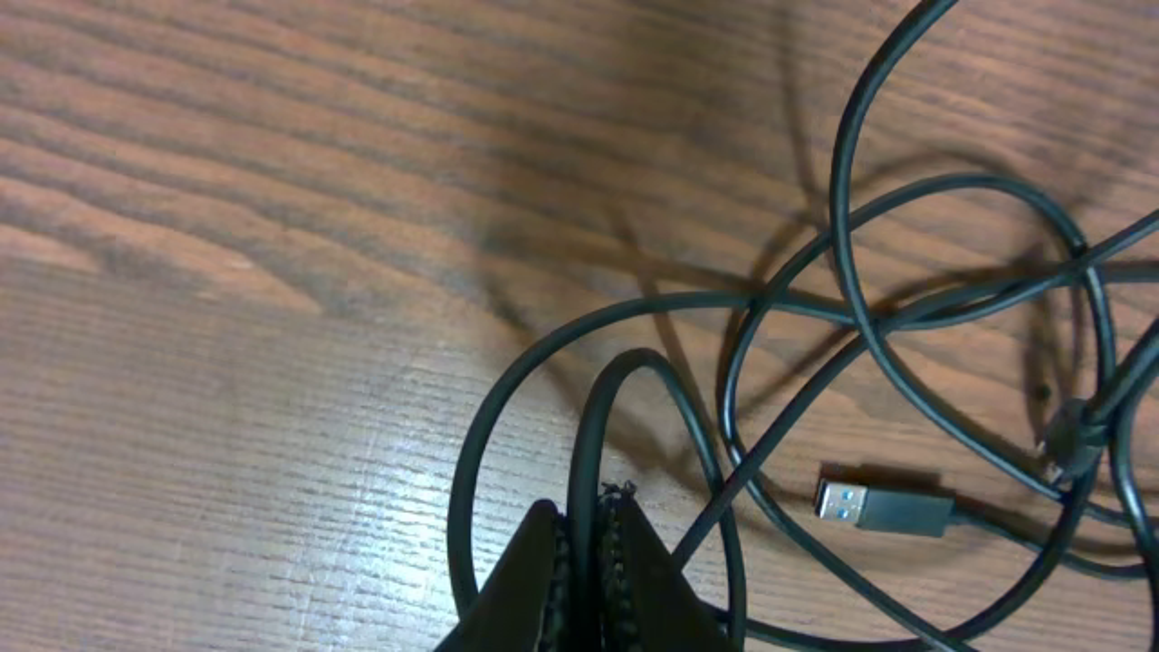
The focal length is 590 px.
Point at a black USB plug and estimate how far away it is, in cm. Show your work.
Position in the image: (882, 509)
Edge pixels: (818, 501), (949, 518)
Span in the image = sqrt((949 - 818)^2 + (518 - 501)^2) = 132 px
Real span ≈ 4.1 cm
Distance from the camera = focal length * real span / span in the image = 590 * 4.1 / 132 = 18.3 cm
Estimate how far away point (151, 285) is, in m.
0.16
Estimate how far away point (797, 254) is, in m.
0.17
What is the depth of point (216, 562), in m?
0.17
